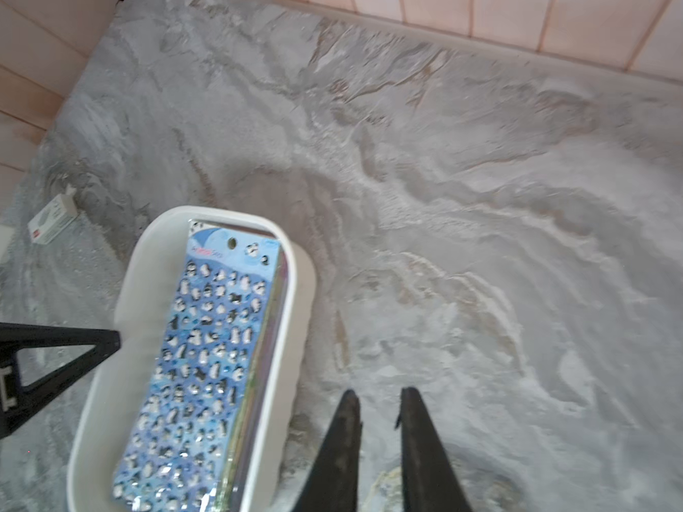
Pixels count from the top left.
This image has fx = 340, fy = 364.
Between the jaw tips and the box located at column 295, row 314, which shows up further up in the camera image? The box located at column 295, row 314
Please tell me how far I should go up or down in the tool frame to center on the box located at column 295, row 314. 0.101 m down
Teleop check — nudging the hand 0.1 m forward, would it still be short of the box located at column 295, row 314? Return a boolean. True
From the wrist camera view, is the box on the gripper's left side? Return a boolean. True
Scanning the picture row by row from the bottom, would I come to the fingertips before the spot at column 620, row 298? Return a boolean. True
